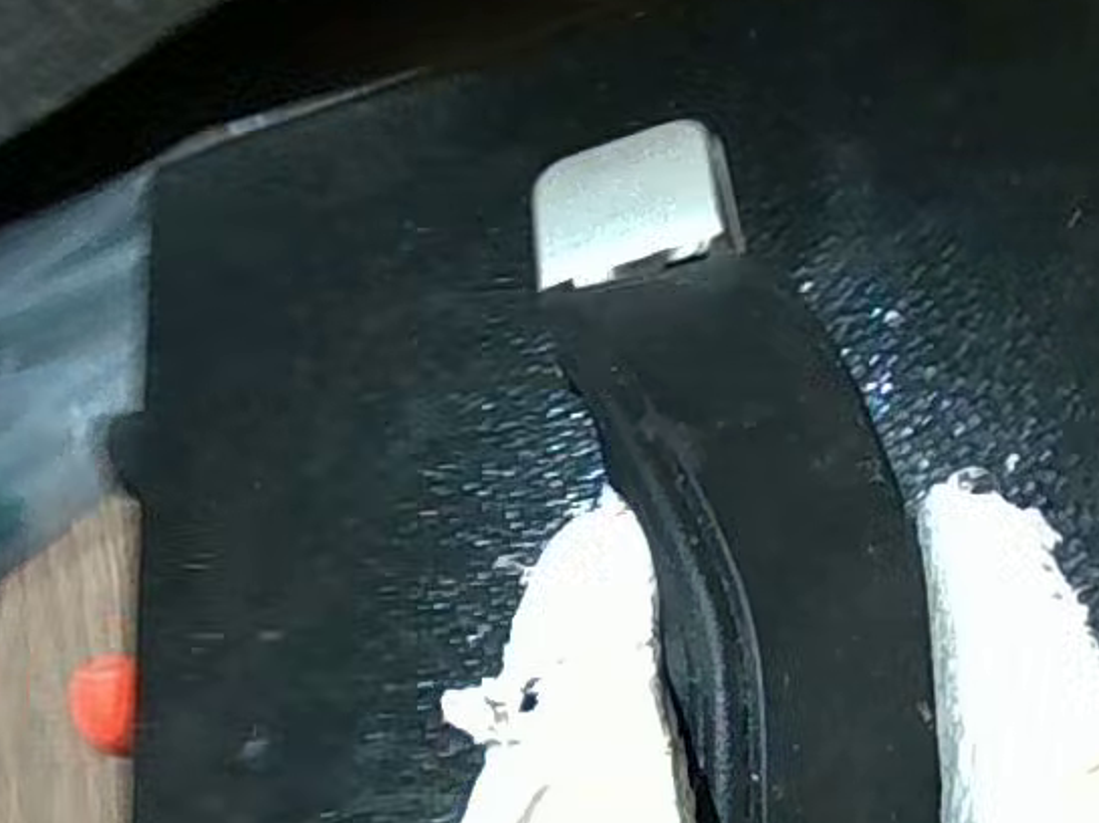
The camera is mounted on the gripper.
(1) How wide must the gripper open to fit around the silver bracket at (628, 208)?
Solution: Maybe 0.022 metres.
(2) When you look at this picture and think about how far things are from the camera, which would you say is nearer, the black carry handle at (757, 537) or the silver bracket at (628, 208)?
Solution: It's the black carry handle.
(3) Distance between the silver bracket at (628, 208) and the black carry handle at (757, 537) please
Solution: I'd say 0.045 metres.
